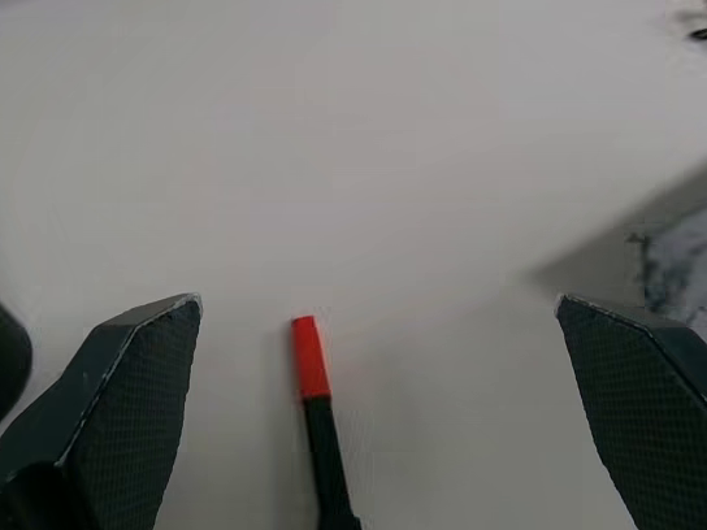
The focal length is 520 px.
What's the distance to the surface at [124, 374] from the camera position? The camera is 67 mm from the surface at [124, 374].
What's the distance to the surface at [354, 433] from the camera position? The camera is 165 mm from the surface at [354, 433].
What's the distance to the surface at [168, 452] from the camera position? The camera is 80 mm from the surface at [168, 452].
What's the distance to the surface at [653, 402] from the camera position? The camera is 74 mm from the surface at [653, 402].
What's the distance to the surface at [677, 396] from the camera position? The camera is 68 mm from the surface at [677, 396].
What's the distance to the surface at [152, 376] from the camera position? The camera is 76 mm from the surface at [152, 376].
